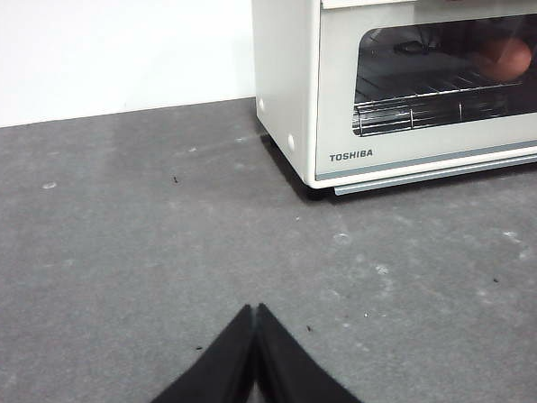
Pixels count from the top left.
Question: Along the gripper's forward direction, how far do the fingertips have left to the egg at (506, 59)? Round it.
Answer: Approximately 11 in.

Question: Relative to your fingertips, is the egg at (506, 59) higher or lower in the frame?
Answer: In the frame, the egg at (506, 59) appears higher than the fingertips.

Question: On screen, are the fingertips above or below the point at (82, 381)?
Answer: The fingertips appear above the point at (82, 381) in the 2D image.

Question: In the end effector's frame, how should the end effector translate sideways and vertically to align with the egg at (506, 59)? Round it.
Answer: It's 9 in right and 3 in up.

